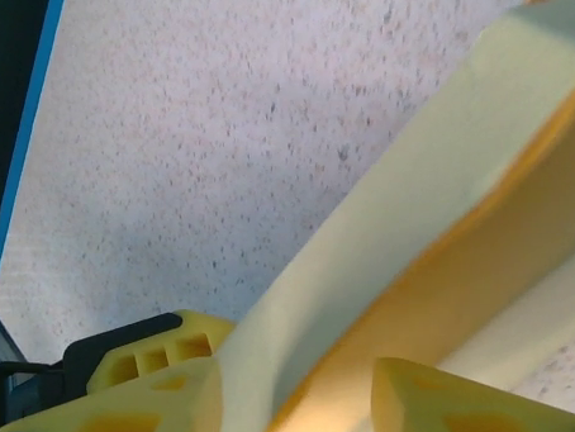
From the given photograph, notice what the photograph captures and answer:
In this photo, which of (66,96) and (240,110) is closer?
(240,110)

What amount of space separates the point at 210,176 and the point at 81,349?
0.186m

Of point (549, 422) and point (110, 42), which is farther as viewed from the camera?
point (110, 42)

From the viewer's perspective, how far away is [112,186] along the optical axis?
424 mm

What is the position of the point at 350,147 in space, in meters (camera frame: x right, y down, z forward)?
(0.032, -0.035, 0.255)

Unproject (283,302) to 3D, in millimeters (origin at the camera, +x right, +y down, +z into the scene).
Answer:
(-1, 19, 113)

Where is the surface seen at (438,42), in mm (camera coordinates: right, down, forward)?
(70, -80, 226)

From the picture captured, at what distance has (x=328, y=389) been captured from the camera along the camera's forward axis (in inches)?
3.71

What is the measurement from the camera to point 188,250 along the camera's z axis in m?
0.339

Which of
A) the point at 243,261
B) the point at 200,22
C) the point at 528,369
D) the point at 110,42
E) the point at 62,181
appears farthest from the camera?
the point at 62,181

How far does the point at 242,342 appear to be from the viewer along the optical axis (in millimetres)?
123

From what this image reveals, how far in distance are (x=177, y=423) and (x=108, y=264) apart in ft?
1.214

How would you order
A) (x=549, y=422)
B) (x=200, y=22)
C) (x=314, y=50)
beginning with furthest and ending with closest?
(x=200, y=22) → (x=314, y=50) → (x=549, y=422)

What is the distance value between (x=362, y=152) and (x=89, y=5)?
0.401m

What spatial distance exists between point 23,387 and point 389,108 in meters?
0.191

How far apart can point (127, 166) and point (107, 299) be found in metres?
0.110

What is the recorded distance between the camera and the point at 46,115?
21.64 inches

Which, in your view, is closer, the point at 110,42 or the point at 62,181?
the point at 110,42

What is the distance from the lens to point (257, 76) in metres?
0.310

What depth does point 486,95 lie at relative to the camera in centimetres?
7.9

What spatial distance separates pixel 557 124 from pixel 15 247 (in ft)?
2.002

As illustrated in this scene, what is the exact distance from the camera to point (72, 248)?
0.461m

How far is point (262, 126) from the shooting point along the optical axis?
302 millimetres
